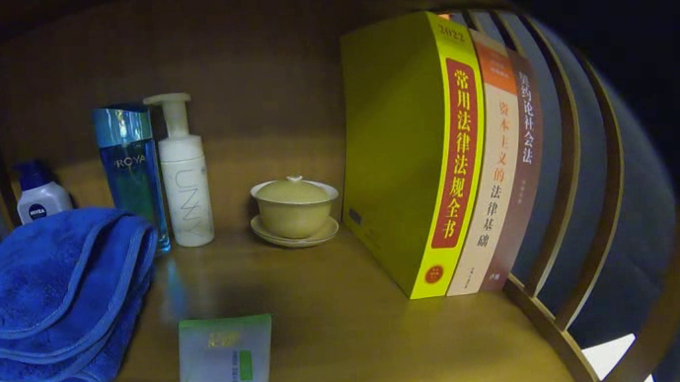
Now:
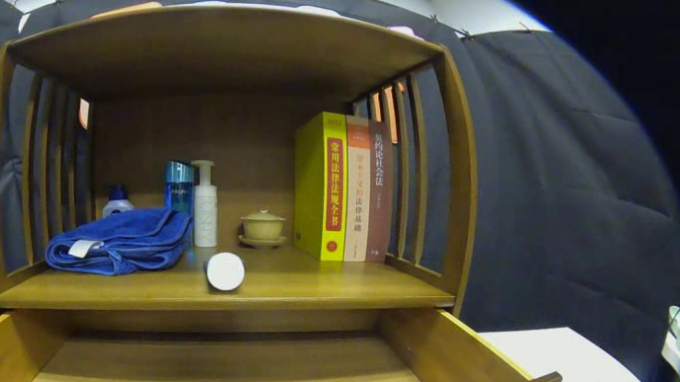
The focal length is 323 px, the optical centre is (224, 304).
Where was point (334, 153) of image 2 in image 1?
[460, 91]
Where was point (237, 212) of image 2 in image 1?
[244, 176]
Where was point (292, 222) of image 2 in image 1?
[343, 191]
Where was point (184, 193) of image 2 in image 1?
[137, 163]
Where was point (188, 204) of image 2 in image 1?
[150, 178]
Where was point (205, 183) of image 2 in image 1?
[178, 133]
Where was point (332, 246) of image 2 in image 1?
[435, 274]
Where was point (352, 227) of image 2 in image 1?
[476, 239]
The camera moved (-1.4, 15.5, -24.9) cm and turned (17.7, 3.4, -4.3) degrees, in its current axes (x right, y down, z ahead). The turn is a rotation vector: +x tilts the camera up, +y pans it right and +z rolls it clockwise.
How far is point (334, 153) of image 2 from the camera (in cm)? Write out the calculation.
Match in image 1: (460, 91)
Lens distortion: too large to triangulate
Depth ≈ 40.7 cm
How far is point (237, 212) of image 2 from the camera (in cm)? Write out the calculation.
Match in image 1: (244, 176)
Lens distortion: too large to triangulate
Depth ≈ 60.2 cm
